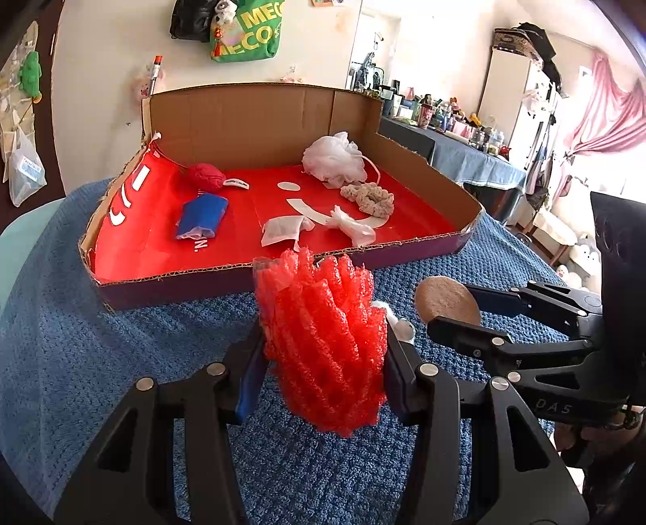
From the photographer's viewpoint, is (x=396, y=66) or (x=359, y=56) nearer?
(x=359, y=56)

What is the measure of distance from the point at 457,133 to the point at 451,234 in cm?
158.5

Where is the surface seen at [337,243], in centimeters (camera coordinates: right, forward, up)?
(1.6, 23.9, 1.4)

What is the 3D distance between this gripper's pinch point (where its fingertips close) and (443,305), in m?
0.084

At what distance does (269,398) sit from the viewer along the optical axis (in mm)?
125

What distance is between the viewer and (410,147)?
38.45 inches

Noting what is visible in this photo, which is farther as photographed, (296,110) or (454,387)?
(296,110)

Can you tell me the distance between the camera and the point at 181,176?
0.966ft

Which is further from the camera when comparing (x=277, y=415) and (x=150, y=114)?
(x=150, y=114)

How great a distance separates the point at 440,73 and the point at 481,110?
58.0cm

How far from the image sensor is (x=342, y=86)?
46.44 inches

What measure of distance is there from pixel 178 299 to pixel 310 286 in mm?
126

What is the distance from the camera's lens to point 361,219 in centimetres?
28.4

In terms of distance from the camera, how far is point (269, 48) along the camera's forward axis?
32.43 inches

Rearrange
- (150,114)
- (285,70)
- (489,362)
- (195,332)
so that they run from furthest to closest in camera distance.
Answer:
(285,70)
(150,114)
(195,332)
(489,362)

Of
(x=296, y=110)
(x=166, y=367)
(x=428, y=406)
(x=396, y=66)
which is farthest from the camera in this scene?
(x=396, y=66)

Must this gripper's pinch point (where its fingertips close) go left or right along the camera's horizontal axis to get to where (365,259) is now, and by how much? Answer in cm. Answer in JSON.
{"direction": "right", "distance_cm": 3.6}

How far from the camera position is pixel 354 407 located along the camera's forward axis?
2.98 inches

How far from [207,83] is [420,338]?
1.320 metres

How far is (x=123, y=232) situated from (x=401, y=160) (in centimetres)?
34.8

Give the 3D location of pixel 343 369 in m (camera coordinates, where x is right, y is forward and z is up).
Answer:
(0.008, 0.077, -0.037)

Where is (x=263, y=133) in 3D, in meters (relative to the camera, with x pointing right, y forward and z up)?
(-0.085, 0.333, 0.185)

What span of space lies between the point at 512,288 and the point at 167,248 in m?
0.288

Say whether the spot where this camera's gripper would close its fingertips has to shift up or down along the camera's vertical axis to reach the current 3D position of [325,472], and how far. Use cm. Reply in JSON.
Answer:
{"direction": "down", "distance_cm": 7.7}

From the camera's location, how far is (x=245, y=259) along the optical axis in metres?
0.204

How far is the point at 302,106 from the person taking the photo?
32.6 centimetres

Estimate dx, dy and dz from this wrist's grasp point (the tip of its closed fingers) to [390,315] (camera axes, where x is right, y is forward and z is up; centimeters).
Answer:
(5.0, 4.0, -0.7)
